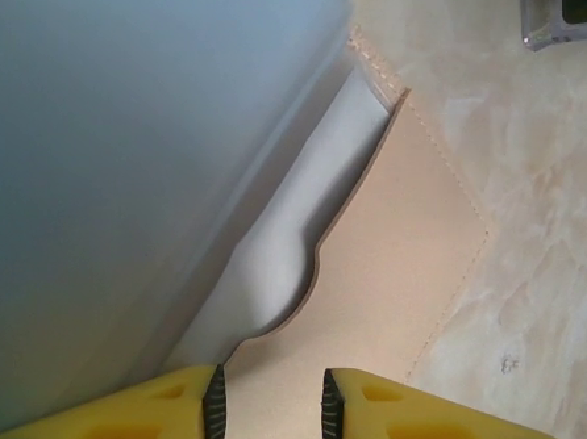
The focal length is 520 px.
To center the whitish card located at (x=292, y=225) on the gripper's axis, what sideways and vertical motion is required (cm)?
right by 0.4 cm, up by 2.1 cm
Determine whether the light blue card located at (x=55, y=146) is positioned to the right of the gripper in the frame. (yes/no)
no
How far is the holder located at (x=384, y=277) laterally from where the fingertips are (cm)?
right by 2.8 cm
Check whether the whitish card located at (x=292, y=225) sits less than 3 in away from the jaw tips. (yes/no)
yes
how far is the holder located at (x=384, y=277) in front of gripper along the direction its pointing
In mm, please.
40 mm
